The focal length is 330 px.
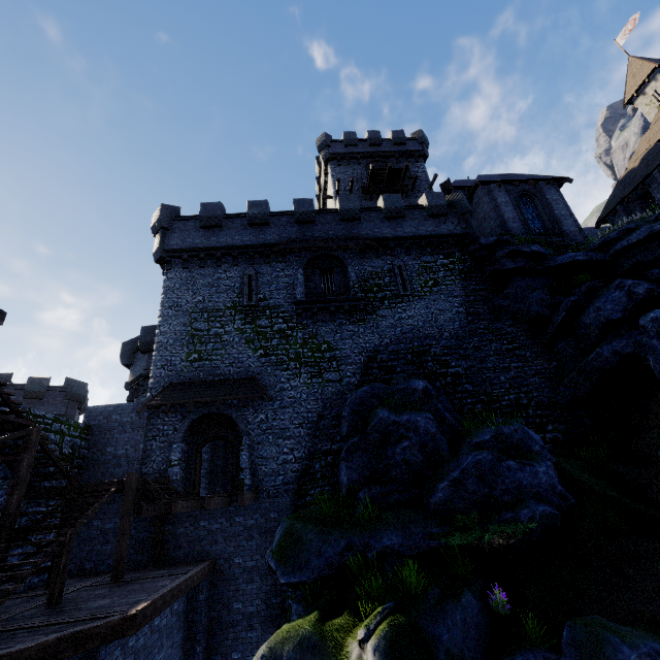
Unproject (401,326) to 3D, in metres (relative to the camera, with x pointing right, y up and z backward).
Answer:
(4.14, 0.21, -19.06)

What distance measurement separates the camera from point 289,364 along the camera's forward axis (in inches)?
700

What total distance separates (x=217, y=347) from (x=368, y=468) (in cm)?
1038

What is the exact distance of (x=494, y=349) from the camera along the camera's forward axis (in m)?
18.2

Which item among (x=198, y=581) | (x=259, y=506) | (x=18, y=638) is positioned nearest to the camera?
(x=18, y=638)

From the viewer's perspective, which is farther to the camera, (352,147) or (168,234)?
(352,147)

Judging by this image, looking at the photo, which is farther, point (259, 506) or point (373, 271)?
point (373, 271)

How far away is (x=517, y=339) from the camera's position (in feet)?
60.3

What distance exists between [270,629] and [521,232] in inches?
1003

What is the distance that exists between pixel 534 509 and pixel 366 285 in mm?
13752

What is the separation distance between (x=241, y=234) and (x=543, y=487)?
19.7 m

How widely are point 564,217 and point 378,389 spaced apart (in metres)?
19.4

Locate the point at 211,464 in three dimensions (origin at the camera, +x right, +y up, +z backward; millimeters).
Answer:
(-7363, -8392, -20578)

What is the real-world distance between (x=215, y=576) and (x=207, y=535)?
153cm

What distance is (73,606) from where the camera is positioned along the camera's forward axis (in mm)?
8680

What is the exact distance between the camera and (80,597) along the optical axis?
9.62 meters

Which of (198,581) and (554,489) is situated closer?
(554,489)

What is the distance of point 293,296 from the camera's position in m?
19.7

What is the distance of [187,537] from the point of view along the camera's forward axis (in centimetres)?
1405

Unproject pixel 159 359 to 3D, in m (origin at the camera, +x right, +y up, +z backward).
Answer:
(-9.11, -1.57, -17.61)

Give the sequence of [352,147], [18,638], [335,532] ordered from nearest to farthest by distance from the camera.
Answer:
[18,638], [335,532], [352,147]

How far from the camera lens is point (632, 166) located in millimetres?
26391

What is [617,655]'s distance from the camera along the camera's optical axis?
20.5 ft
